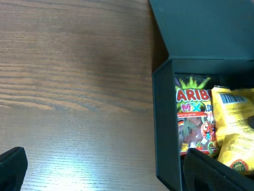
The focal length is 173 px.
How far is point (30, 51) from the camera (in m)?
0.31
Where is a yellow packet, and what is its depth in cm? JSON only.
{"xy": [239, 127], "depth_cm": 26.4}
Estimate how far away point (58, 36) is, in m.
0.32
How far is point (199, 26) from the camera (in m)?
0.28
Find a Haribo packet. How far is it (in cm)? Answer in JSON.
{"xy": [193, 116], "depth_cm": 28.5}
